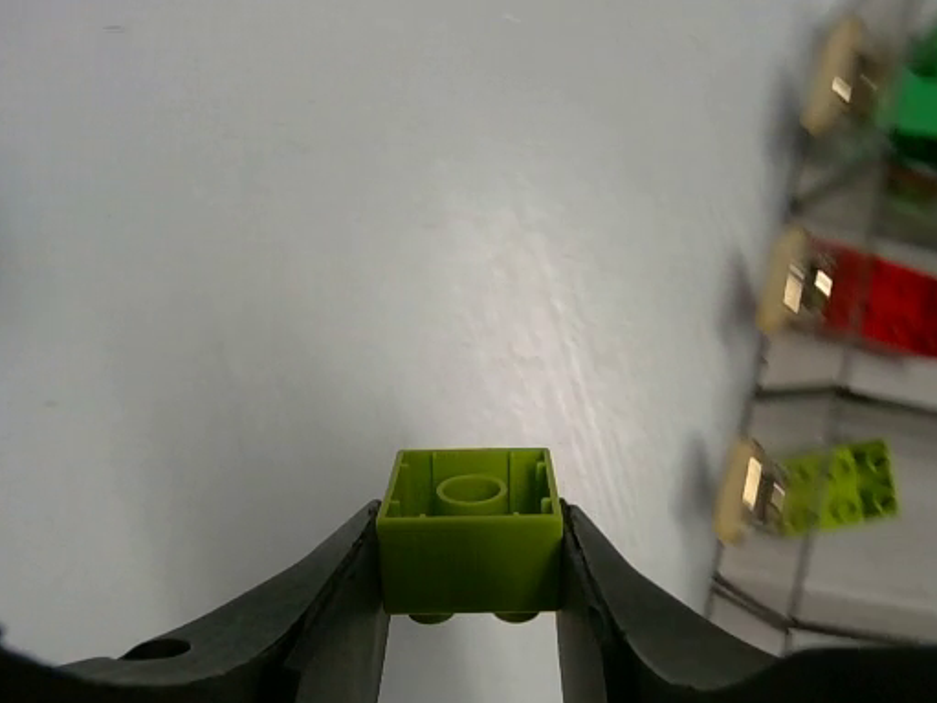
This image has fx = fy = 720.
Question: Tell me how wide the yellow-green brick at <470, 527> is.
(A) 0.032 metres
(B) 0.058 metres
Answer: A

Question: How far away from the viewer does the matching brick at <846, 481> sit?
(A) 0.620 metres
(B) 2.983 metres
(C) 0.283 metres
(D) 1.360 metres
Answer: C

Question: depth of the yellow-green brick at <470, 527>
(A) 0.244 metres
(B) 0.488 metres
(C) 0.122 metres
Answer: C

